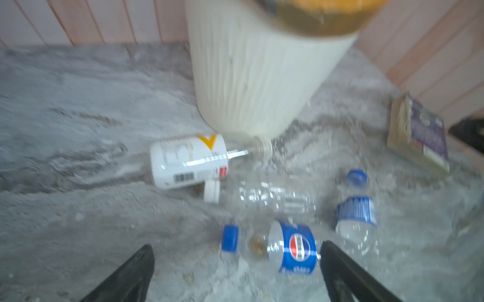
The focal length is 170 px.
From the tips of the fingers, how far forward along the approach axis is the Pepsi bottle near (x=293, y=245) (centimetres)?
About 7.5 cm

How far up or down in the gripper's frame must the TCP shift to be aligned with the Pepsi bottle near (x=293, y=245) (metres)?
Down: 0.094 m

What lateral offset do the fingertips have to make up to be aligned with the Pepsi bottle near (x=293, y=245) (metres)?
Right: 0.069 m

